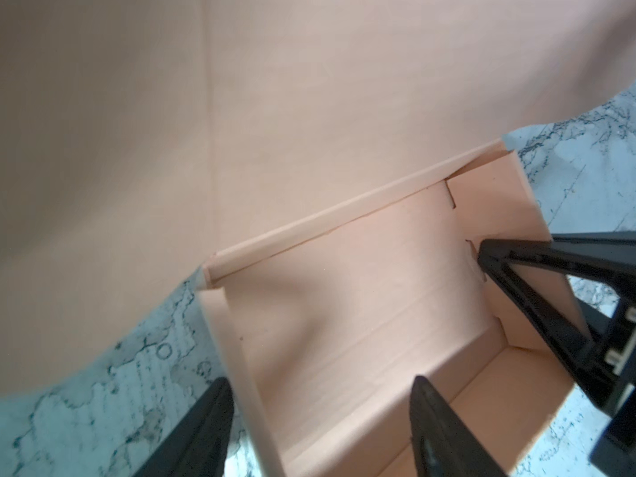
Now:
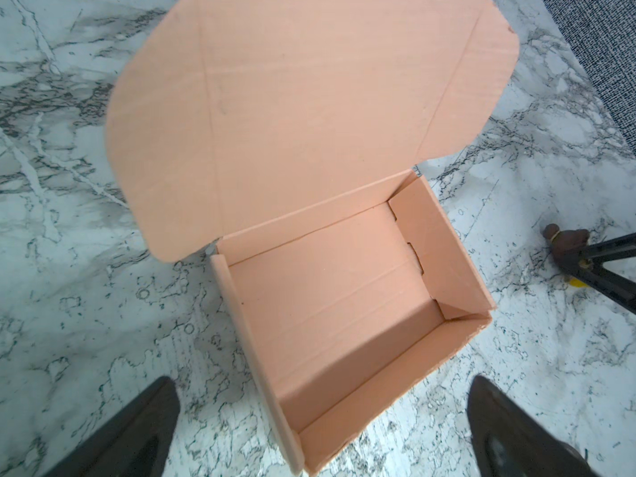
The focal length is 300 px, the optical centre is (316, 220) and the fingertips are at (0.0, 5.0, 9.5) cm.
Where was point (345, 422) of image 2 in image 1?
out of view
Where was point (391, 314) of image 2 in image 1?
[444, 343]
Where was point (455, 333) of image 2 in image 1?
[527, 373]
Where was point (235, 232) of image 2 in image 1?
[235, 245]
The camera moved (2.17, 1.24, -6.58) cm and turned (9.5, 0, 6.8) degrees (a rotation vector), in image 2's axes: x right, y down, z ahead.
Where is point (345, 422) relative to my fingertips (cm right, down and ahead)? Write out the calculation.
Same point in image 1: out of view, so can't triangulate
Estimated depth ≈ 16.0 cm
Right of the camera ≈ 1.6 cm
Down from the camera ≈ 10.1 cm
Offset = (right, down, depth) - fingertips = (1.6, 10.1, 16.0) - (0.0, 5.0, 9.5) = (1.6, 5.1, 6.5) cm
Between the fingers? no
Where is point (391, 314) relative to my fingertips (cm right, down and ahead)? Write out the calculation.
Same point in image 1: (444, 343)
Lens distortion: small
Corrected for the turn = (444, 343) rotated by (-9.5, 0, -6.8) degrees = (473, 388)
Shift in x = 473 - 391 = 82 px
Pixels from centre = 473 - 316 = 157 px
Depth = (focal length * move right - pixels from centre * move ahead) / shift = (300 * 2.17 - 157 * (-6.58)) / 82 = (651 - (-1033.06)) / 82 = 1684.06 / 82 = 20.5 cm
Right of the camera ≈ 5.1 cm
Down from the camera ≈ 6.0 cm
Offset = (right, down, depth) - fingertips = (5.1, 6.0, 20.5) - (0.0, 5.0, 9.5) = (5.1, 1.0, 11.0) cm
Between the fingers? no
